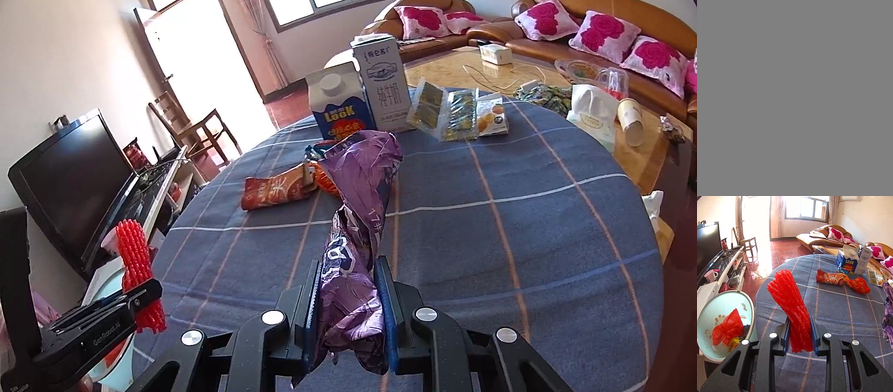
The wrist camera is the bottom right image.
[INFO] distance camera to the red plastic bag located at 727,328 (feet): 0.8
[INFO] nearer the camera, the spot at pixel 804,254 or the spot at pixel 863,318: spot at pixel 863,318
[INFO] distant one of the spot at pixel 807,343, the spot at pixel 757,237: spot at pixel 757,237
[INFO] farther from camera (the spot at pixel 771,256 vs the spot at pixel 793,248): spot at pixel 793,248
[INFO] 3D dist the spot at pixel 863,318 to the red plastic bag located at 727,328 (feet): 1.4
